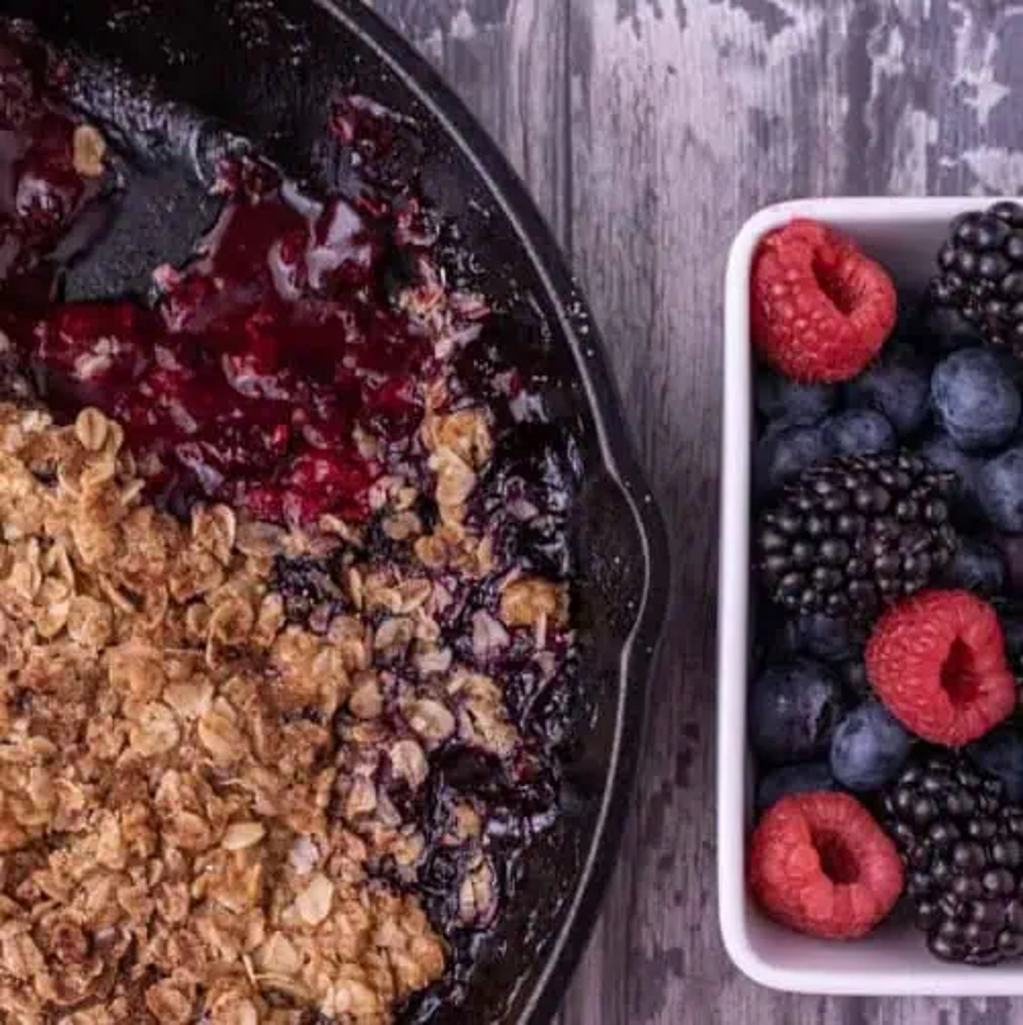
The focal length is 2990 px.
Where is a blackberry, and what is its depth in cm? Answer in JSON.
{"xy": [856, 535], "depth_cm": 39.8}
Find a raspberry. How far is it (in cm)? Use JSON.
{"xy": [819, 303], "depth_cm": 40.6}
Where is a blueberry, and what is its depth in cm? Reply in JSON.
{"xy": [975, 399], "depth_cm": 41.2}
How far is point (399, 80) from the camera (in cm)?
41.2
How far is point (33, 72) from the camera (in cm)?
43.1
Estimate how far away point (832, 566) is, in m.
0.398
